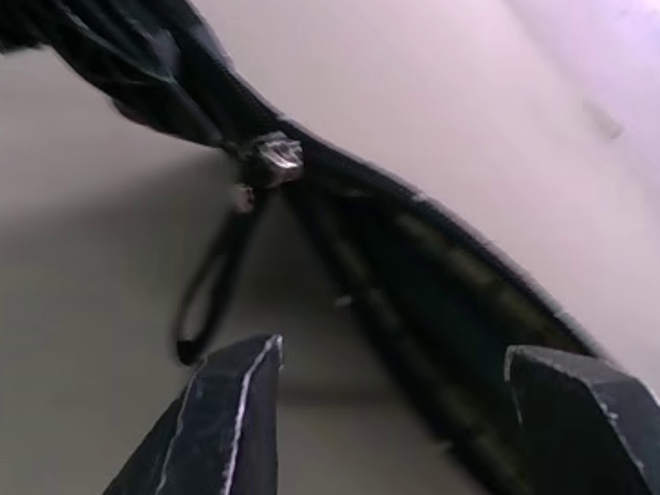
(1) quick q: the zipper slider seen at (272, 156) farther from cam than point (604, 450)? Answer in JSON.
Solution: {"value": true}
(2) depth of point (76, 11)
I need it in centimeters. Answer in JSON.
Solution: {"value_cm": 19.0}
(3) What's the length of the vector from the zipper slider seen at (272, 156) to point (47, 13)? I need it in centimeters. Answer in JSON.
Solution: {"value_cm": 7.5}
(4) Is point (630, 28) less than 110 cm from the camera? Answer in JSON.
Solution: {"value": true}
